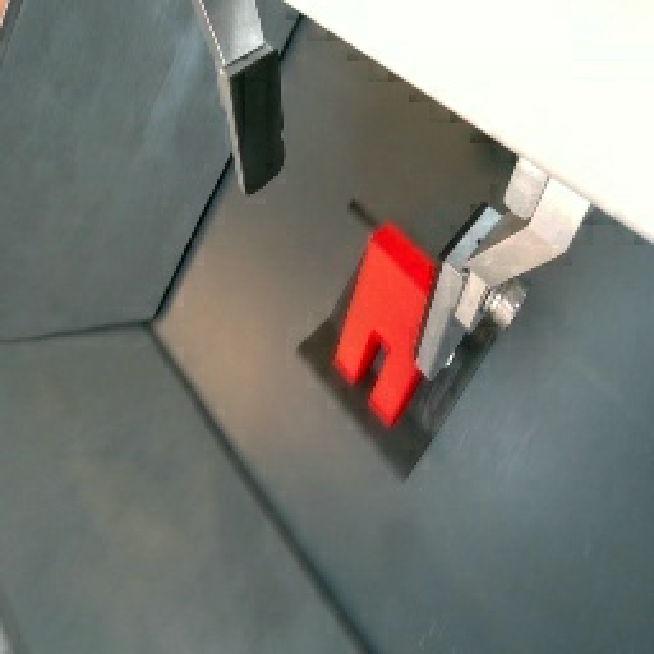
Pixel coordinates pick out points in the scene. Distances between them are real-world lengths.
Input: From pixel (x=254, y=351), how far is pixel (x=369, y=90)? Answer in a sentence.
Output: As the crow flies, pixel (x=254, y=351) to pixel (x=369, y=90) is 8 inches.
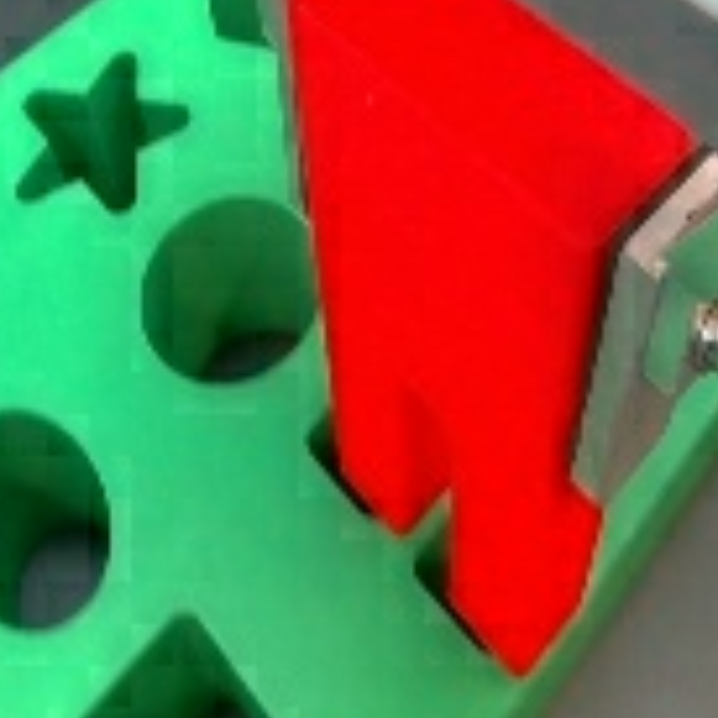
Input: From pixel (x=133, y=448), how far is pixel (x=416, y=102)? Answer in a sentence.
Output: As the crow flies, pixel (x=133, y=448) to pixel (x=416, y=102) is 5 inches.
